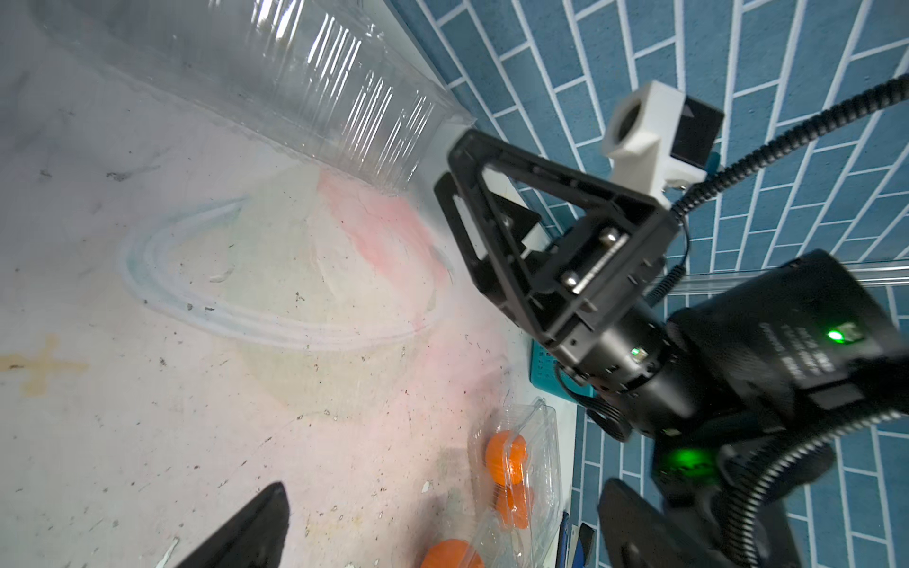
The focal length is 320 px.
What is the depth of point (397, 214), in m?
0.305
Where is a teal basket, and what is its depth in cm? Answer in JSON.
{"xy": [544, 381], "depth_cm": 51.7}
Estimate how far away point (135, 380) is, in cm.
15.9
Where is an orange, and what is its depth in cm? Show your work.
Pixel: (503, 470)
Edges: (485, 457), (526, 457)
Size in the image = 526 - 485 = 41 px
Actual size ~ 5.1 cm
Depth = focal length * actual size / size in the image = 320 * 5.1 / 41 = 39.8 cm
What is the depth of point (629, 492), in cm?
8.4
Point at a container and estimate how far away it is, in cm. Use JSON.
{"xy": [295, 67], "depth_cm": 22.6}
